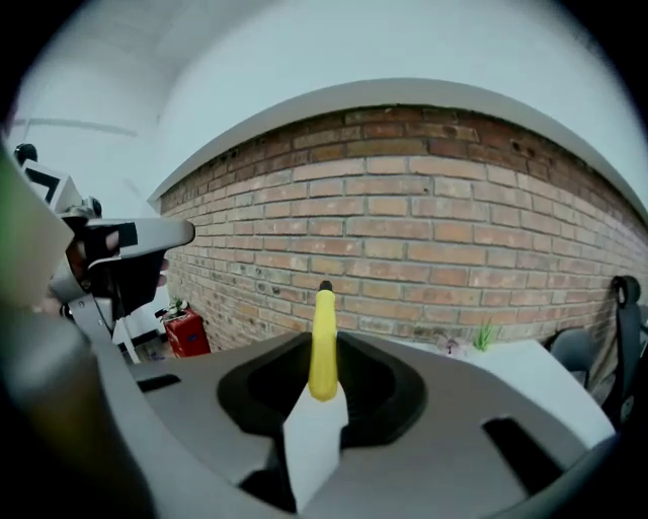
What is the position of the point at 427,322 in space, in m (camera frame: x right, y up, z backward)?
(0.299, -0.190, -0.377)

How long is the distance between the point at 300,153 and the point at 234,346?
986mm

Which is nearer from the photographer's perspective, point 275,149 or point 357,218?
point 357,218

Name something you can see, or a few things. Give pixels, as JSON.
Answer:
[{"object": "yellow handle", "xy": [324, 344]}]

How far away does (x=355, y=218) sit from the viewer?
0.416 meters

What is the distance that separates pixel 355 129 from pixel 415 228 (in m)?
0.339

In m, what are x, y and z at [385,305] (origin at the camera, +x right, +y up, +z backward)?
(0.174, -0.139, -0.416)

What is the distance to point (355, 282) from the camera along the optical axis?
0.438 m

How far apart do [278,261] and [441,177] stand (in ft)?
1.837

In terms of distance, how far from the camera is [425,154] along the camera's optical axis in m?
0.322

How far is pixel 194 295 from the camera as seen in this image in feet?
2.661

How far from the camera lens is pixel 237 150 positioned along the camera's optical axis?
1.760 ft

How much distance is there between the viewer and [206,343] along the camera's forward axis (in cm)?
83.6

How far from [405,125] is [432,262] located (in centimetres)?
39.3

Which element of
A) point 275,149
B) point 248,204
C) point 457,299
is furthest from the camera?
point 248,204

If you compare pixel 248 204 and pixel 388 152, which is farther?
pixel 248 204

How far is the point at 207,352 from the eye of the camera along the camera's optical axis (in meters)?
0.839

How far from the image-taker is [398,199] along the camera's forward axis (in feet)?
1.211
